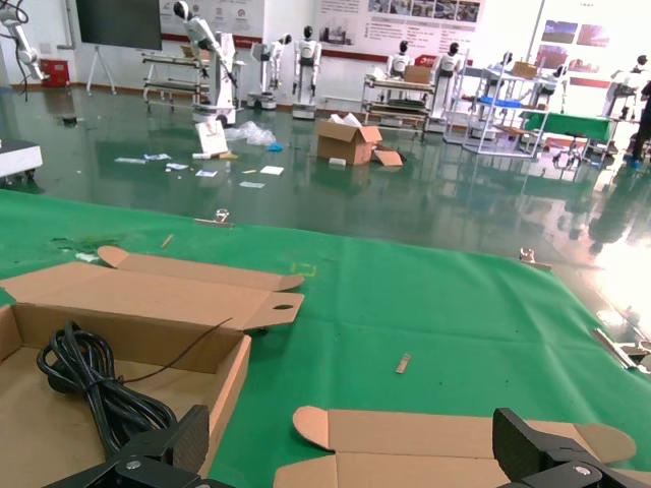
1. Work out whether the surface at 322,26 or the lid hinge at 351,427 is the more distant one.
The surface at 322,26.
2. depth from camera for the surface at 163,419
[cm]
29.8 centimetres.
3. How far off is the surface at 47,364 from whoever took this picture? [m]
0.371 metres.
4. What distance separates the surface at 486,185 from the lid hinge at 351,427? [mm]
4239 millimetres.
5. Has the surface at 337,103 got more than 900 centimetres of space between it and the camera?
No.
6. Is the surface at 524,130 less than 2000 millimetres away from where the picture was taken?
No.
